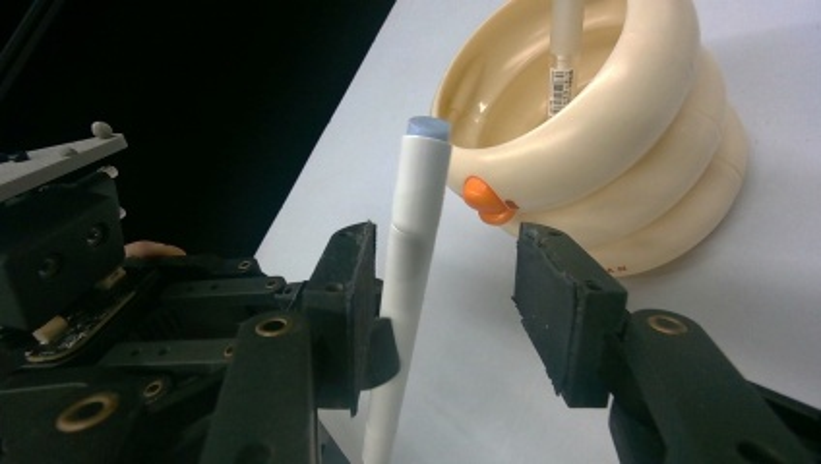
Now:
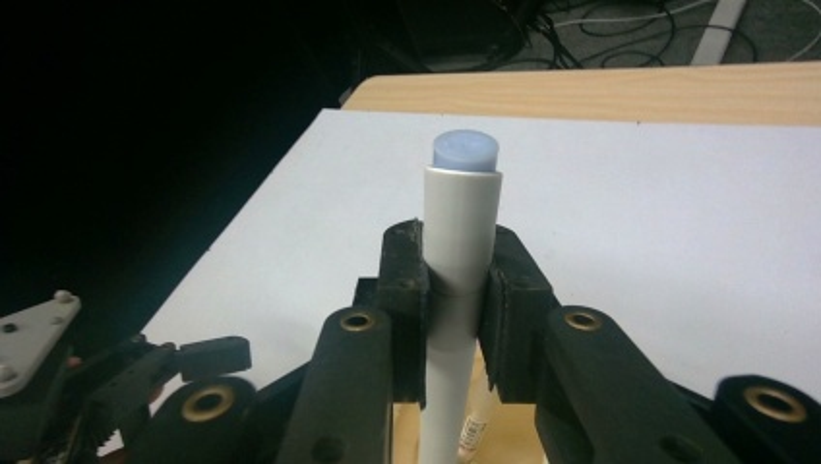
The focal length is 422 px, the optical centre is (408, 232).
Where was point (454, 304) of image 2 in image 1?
moved
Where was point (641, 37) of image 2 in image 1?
out of view
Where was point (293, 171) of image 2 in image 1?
[391, 27]
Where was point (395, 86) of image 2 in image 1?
out of view
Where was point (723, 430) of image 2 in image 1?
on the gripper
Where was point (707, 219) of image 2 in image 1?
out of view
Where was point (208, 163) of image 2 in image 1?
[333, 86]
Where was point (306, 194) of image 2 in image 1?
[405, 39]
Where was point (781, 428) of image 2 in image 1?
on the gripper
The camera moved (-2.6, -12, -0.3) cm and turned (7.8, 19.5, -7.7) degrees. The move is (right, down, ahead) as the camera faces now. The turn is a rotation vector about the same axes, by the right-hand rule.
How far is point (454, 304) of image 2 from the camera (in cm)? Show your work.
Match in image 1: it moved, so can't triangulate
Depth by eye ≈ 9.2 cm
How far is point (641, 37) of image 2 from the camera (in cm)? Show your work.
Match in image 1: out of view, so can't triangulate
Depth by eye ≈ 115.0 cm
